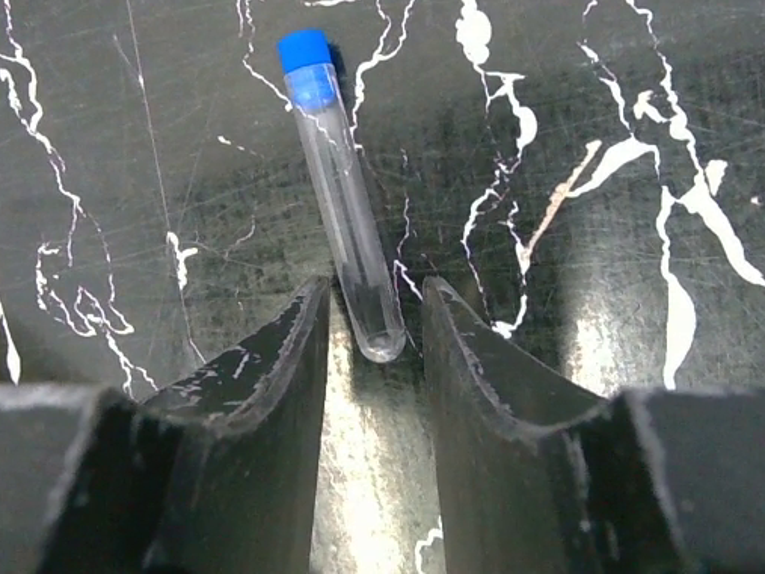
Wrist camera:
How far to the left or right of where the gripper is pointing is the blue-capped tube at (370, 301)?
left 2 mm
